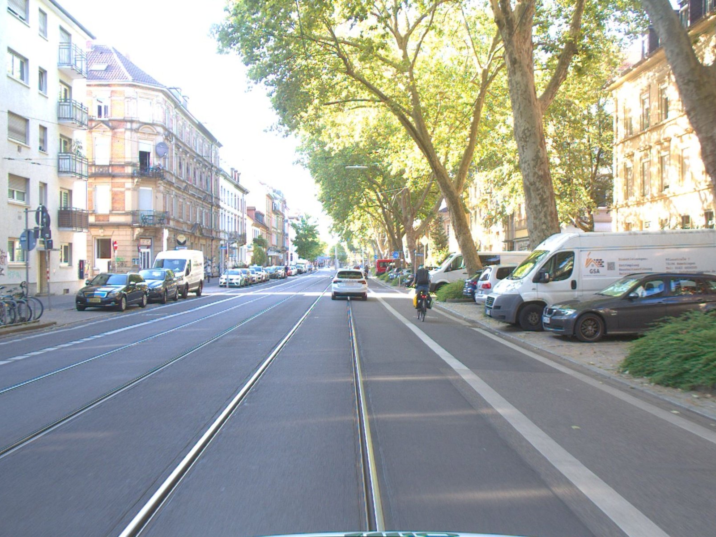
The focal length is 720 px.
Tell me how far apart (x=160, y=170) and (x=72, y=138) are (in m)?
17.9

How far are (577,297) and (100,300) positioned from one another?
18.3 metres

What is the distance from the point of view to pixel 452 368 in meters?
11.2

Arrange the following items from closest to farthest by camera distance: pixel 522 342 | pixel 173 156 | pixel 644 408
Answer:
pixel 644 408 < pixel 522 342 < pixel 173 156

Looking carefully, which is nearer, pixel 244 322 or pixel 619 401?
pixel 619 401

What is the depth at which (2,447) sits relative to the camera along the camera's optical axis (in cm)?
637

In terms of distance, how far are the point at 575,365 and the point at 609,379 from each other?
1590 millimetres

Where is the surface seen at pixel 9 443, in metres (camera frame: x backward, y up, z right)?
(-6.45, -1.48, -3.10)

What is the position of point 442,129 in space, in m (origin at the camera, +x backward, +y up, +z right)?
(-39.06, 7.20, 4.60)

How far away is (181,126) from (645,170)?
42.0 m

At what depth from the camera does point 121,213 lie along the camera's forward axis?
5661 centimetres

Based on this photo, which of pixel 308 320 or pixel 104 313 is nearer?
pixel 308 320

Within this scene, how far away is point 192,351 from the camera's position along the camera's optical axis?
1358 cm

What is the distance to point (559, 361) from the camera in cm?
1277

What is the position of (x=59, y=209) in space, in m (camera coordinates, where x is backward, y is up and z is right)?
(-37.89, 2.95, -15.61)

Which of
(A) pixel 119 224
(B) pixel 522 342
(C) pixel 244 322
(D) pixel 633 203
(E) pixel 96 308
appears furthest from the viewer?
(A) pixel 119 224

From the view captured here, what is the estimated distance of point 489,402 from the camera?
835cm

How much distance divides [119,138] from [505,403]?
176 feet

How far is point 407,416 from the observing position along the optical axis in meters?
7.48

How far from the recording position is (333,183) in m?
63.7

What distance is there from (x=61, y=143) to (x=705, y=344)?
36450mm

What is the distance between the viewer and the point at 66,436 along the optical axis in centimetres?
669

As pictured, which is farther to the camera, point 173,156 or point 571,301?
point 173,156
